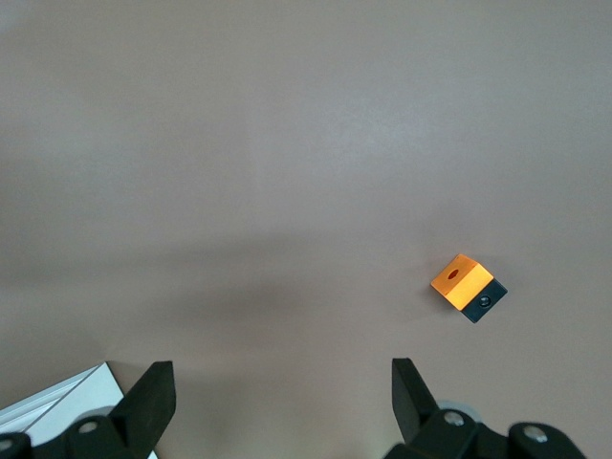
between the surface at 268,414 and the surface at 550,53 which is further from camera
the surface at 268,414

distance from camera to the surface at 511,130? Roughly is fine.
0.59m

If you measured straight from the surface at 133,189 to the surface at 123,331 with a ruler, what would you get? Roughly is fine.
0.25m

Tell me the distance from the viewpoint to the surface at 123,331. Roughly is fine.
0.65m

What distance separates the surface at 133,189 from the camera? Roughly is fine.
0.61m

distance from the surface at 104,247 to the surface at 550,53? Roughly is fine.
0.78m

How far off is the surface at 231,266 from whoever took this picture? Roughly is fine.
0.63m

